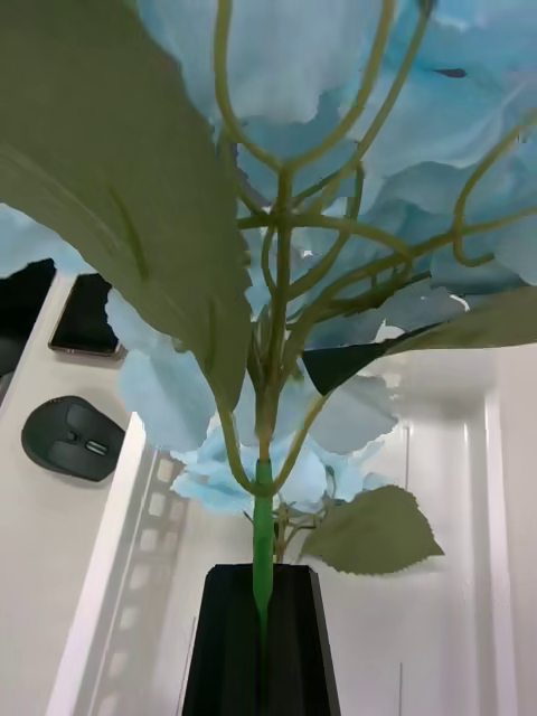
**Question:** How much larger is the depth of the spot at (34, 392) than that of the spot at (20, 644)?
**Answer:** 9.7 cm behind.

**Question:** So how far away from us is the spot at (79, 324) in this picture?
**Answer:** I'd estimate 46.8 cm.

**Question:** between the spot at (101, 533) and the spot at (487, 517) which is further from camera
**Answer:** The spot at (487, 517) is further.

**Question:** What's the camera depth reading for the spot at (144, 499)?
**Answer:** Its depth is about 30.9 cm.

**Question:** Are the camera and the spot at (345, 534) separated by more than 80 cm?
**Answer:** no

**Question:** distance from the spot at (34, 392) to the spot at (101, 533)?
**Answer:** Close to 22.9 cm.

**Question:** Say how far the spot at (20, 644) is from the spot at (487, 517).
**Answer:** Best guess: 38.7 cm.

